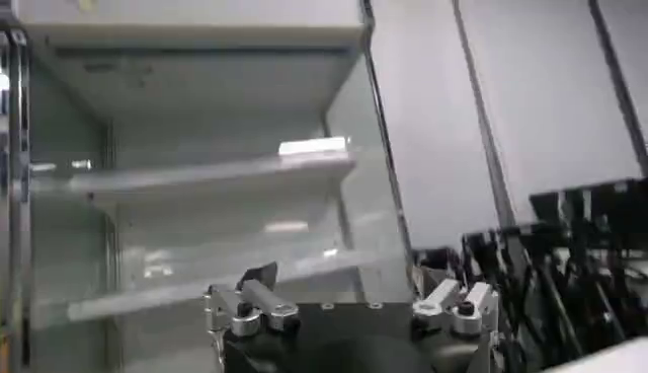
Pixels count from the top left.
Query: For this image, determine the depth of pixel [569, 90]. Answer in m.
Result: 2.26
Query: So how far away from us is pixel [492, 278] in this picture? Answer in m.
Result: 1.33
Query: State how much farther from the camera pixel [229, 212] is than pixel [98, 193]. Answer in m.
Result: 0.39
